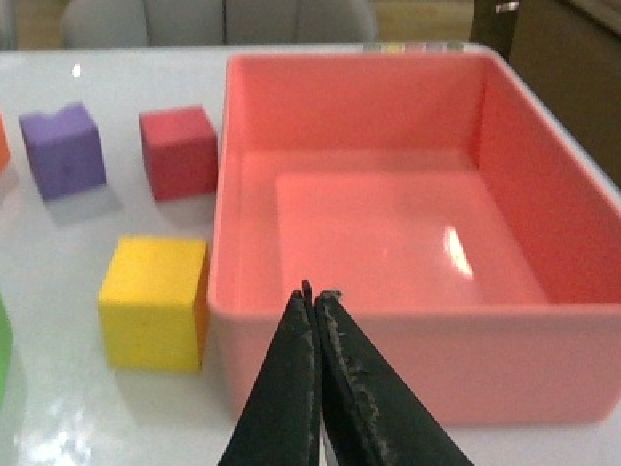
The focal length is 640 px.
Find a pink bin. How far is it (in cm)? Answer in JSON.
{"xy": [412, 184], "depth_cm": 58.3}
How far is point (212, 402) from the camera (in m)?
0.397
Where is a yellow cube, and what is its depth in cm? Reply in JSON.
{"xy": [151, 301], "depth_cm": 38.0}
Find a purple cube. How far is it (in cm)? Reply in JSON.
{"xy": [63, 141], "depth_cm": 55.0}
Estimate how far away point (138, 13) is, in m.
1.041
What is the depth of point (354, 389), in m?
0.075
